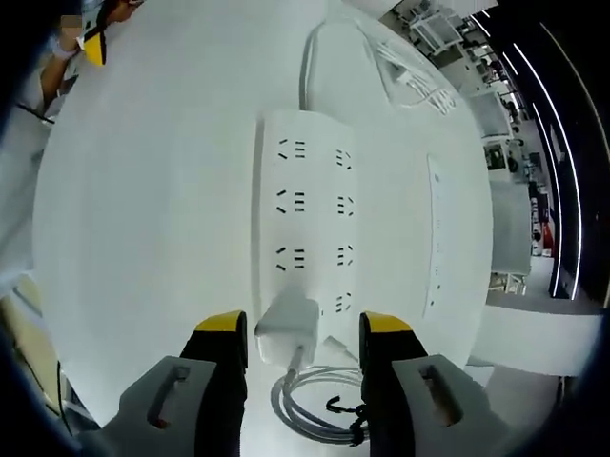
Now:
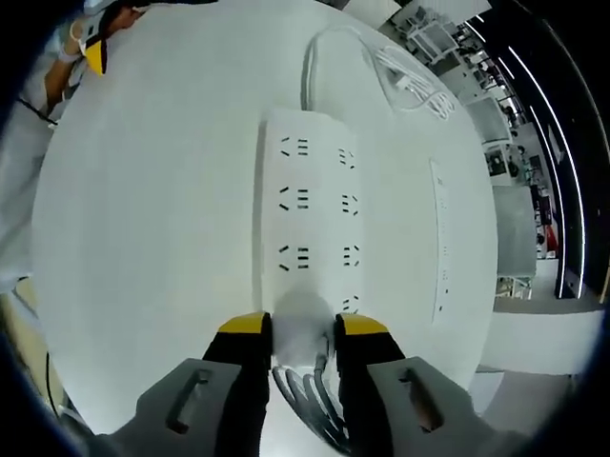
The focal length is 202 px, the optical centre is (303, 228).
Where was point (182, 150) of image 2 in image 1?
[180, 152]
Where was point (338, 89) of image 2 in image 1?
[338, 85]
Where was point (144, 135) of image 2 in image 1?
[141, 137]
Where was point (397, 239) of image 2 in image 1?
[391, 237]
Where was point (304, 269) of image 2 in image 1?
[300, 269]
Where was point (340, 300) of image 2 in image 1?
[334, 297]
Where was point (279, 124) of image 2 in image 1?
[277, 126]
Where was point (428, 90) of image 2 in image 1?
[429, 86]
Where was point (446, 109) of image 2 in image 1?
[447, 106]
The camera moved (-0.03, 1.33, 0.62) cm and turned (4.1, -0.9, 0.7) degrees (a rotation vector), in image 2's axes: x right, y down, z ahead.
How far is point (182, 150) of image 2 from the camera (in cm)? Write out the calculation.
In image 1: (180, 152)
Lens distortion: too large to triangulate
Estimated depth ≈ 14.6 cm
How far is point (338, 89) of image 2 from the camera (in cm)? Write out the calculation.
In image 1: (338, 85)
Lens distortion: too large to triangulate
Estimated depth ≈ 22.6 cm
